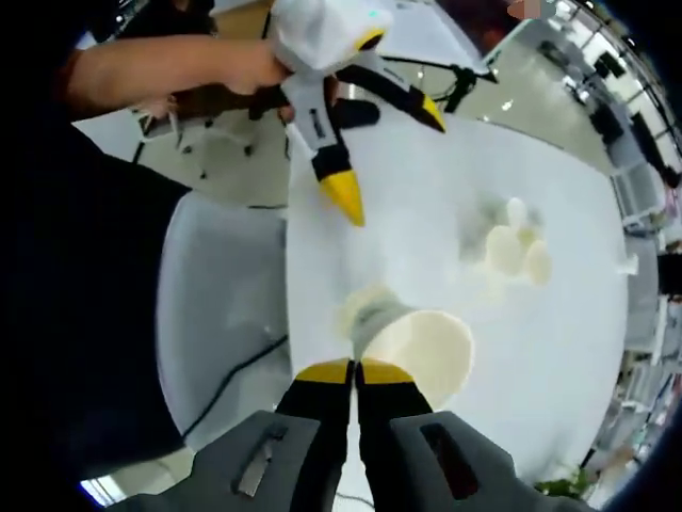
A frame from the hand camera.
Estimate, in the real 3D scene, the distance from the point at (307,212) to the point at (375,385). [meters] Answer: Approximately 0.295m
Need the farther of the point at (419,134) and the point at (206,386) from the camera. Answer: The point at (419,134)
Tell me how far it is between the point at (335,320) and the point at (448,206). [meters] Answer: Approximately 0.259m
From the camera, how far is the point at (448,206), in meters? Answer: Approximately 0.349m
